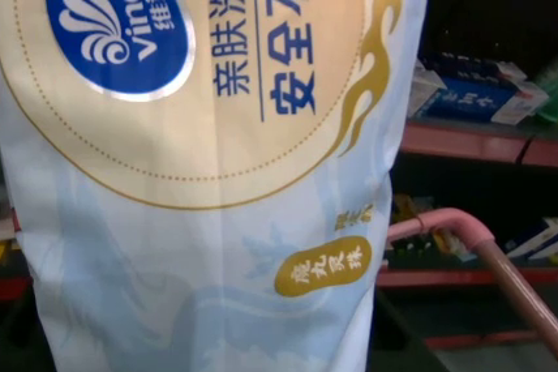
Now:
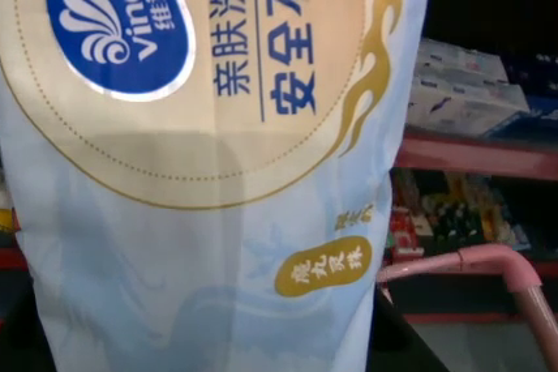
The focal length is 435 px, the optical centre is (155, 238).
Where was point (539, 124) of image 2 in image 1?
[457, 108]
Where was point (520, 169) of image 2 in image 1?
[453, 149]
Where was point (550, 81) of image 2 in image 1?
[458, 70]
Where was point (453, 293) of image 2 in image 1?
[423, 317]
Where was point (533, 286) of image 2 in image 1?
[487, 239]
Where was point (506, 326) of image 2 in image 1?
[479, 350]
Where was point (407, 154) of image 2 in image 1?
hidden
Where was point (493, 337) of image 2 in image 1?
[469, 361]
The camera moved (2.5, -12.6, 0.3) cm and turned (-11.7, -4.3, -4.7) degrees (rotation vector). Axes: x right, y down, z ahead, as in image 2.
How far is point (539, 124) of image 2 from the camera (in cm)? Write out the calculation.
Match in image 1: (457, 108)
Lens distortion: small
Without the rotation = (457, 108) rotated by (11.7, 4.3, 4.7) degrees = (553, 23)
Parallax in y = 23 - 124 = -101 px
Pixels from centre = 23 - 238 = -215 px
Depth = (focal length × move down - pixels from centre × move ahead) / parallax = (435 × (-12.6) - (-215) × 0.3) / (-101) = (-5481 - (-64.5)) / (-101) = -5416.5 / (-101) = 53.6 cm
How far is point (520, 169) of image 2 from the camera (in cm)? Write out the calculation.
Match in image 1: (453, 149)
Lens distortion: small
Without the rotation = (453, 149) rotated by (11.7, 4.3, 4.7) degrees = (536, 73)
Parallax in y = 73 - 169 = -96 px
Pixels from centre = 73 - 238 = -165 px
Depth = (focal length × move down - pixels from centre × move ahead) / parallax = (435 × (-12.6) - (-165) × 0.3) / (-96) = (-5481 - (-49.5)) / (-96) = -5431.5 / (-96) = 56.6 cm
